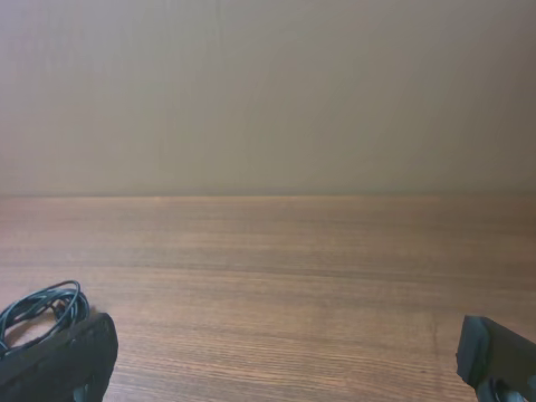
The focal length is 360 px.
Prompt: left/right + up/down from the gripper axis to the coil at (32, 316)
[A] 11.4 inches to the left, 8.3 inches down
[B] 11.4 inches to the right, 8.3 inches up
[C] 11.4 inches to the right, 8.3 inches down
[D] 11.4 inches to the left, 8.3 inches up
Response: [A] 11.4 inches to the left, 8.3 inches down

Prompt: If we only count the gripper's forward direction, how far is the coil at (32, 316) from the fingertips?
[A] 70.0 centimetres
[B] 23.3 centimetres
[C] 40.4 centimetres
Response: [B] 23.3 centimetres

